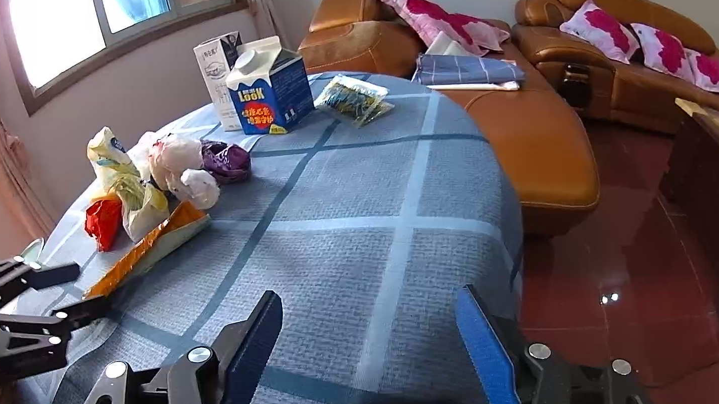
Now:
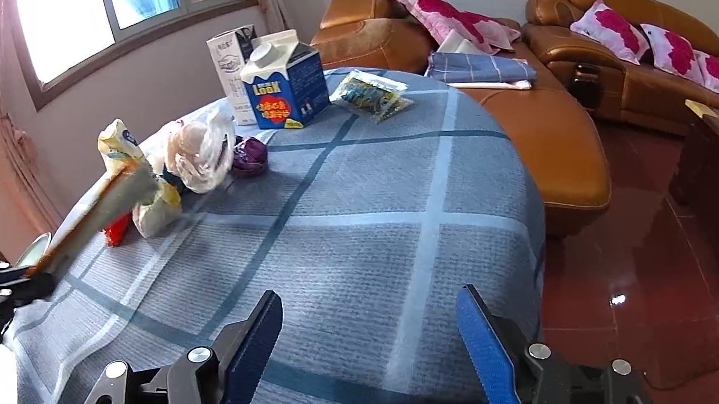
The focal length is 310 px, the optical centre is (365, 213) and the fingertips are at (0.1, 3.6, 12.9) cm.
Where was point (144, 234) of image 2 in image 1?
[133, 238]
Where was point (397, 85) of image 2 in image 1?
[378, 90]
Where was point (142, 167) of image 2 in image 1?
[130, 173]
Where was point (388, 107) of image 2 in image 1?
[369, 112]
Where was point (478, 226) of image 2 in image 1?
[451, 229]
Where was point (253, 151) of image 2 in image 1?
[236, 158]
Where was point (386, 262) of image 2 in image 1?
[359, 265]
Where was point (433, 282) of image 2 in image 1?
[404, 285]
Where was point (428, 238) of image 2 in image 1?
[401, 242]
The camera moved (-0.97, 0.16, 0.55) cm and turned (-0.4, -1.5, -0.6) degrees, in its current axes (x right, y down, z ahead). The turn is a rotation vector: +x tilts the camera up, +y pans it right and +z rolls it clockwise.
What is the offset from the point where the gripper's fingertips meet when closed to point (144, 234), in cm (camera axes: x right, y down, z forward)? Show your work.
Same point in image 1: (133, 238)
Lens distortion: too large to triangulate
Estimated depth ≈ 23.0 cm
Right of the camera ≈ -20.3 cm
Down from the camera ≈ 1.9 cm
Offset = (right, down, depth) - fingertips = (-20.3, 1.9, 23.0) - (0.1, 3.6, 12.9) = (-20.4, -1.7, 10.1) cm
Between the fingers? no
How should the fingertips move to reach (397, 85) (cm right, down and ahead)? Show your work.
Same point in image 1: (378, 90)
Lens distortion: small
With the camera's turn undone = (378, 90) rotated by (0.4, 1.5, 0.6) degrees = (387, 87)
Parallax in x = 387 - 397 = -10 px
Pixels from centre = 387 - 365 = 22 px
Depth = (focal length · move right - pixels from centre · move ahead) / parallax = (310 · (-0.97) - 22 · 0.55) / (-10) = (-300.7 - 12.1) / (-10) = -312.8 / (-10) = 31.3 cm
Right of the camera ≈ 3.4 cm
Down from the camera ≈ -13.9 cm
Offset = (right, down, depth) - fingertips = (3.4, -13.9, 31.3) - (0.1, 3.6, 12.9) = (3.3, -17.5, 18.4) cm
Between the fingers? no
